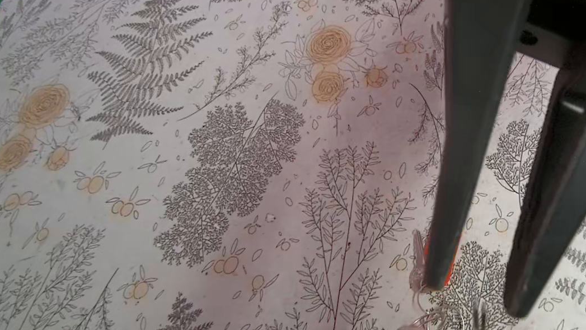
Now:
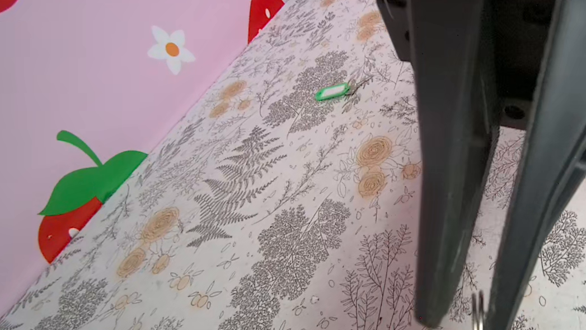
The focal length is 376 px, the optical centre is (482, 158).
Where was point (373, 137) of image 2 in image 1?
[325, 26]
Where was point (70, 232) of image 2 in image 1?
out of view
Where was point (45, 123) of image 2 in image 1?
out of view
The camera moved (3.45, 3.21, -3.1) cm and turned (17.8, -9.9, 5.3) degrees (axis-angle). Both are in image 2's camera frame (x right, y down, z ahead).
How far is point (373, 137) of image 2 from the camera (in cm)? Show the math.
Match in image 1: (325, 26)
Lens distortion: small, but non-square pixels can throw off triangulation
Depth: about 40.3 cm
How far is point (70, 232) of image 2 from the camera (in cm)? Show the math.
Match in image 1: out of view, so can't triangulate
Depth: about 44.3 cm
